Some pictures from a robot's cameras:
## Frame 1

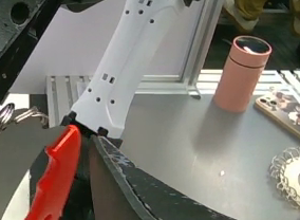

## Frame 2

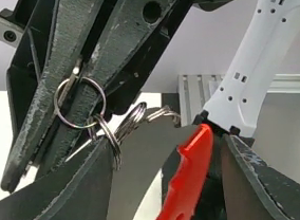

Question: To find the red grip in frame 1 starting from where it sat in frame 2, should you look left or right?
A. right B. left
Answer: B

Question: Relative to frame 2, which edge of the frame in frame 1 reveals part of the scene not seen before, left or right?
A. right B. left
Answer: A

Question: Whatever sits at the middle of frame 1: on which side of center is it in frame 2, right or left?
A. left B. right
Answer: B

